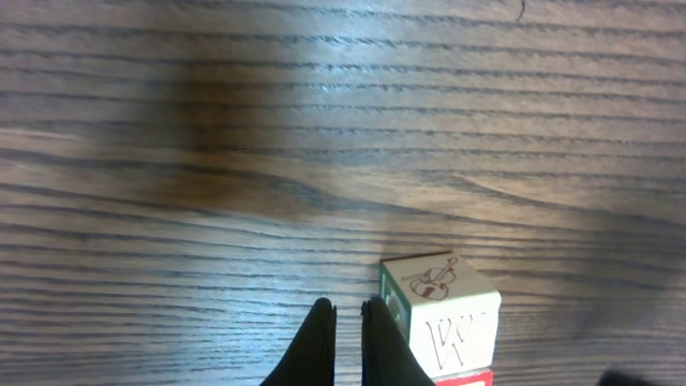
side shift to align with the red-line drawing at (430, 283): Right 2.9 centimeters
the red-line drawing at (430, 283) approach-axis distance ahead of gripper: 1.9 centimeters
